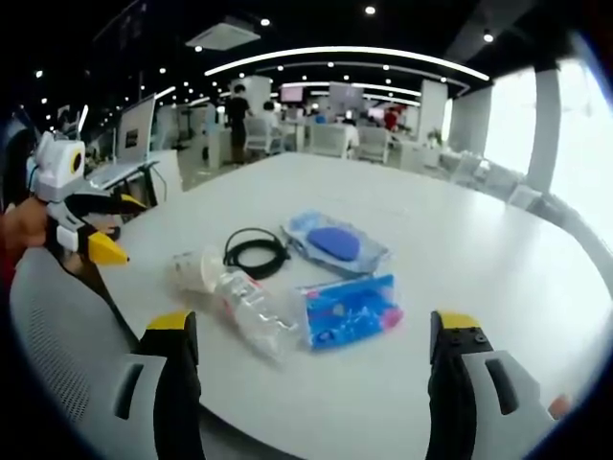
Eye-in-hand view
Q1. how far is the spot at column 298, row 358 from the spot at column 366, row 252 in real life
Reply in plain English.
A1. 22.8 centimetres or so.

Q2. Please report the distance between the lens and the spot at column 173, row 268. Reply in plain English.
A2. Roughly 24.0 centimetres.

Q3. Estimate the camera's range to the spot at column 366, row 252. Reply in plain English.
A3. It's roughly 36.4 centimetres from the lens.

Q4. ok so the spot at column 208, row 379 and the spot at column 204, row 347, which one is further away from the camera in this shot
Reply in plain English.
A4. The spot at column 204, row 347 is farther.

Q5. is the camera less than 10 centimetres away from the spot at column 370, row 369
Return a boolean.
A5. false

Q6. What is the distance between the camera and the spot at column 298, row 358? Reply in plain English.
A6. 19.8 centimetres or so.

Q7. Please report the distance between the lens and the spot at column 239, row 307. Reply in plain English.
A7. The depth is 20.4 centimetres.

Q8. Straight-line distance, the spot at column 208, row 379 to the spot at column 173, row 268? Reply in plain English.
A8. Straight line: 16.0 centimetres.

